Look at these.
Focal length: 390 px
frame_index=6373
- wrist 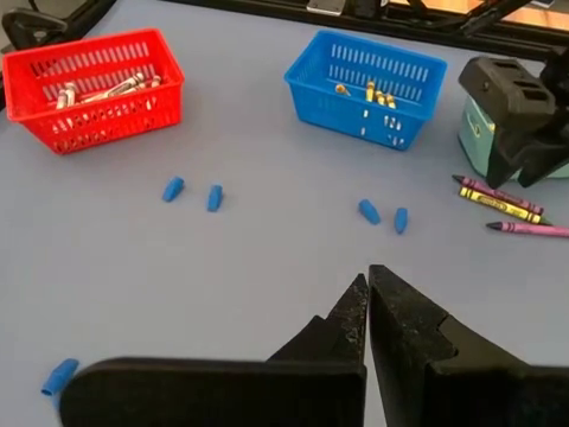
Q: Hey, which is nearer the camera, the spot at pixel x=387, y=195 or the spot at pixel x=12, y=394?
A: The spot at pixel x=12, y=394.
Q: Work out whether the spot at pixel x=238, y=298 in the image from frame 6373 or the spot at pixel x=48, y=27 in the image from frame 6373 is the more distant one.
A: The spot at pixel x=48, y=27 in the image from frame 6373, it's more distant.
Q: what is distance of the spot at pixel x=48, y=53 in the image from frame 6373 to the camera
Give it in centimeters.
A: Looks like 41.8 centimeters.
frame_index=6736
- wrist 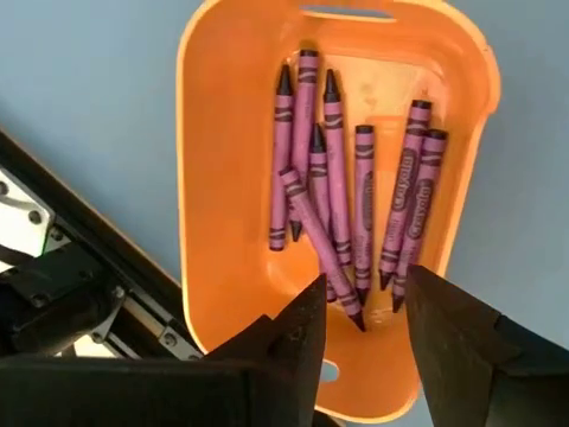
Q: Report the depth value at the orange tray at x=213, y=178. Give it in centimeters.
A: 16.4 centimeters or so.
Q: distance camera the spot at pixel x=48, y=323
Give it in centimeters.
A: It's 21.6 centimeters away.
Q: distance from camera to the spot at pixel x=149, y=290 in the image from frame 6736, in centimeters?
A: Depth: 25.9 centimeters.
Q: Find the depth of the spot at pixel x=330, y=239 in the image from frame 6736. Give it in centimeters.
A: 18.8 centimeters from the camera.
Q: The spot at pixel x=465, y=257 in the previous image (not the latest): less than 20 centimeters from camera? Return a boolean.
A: False
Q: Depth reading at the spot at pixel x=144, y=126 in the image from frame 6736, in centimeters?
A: Looks like 23.1 centimeters.
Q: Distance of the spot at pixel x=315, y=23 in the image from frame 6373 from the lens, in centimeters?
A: Estimated at 56.4 centimeters.
